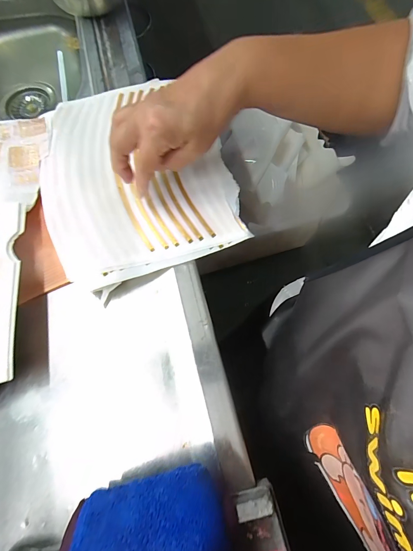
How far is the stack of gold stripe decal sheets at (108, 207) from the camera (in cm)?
34.1
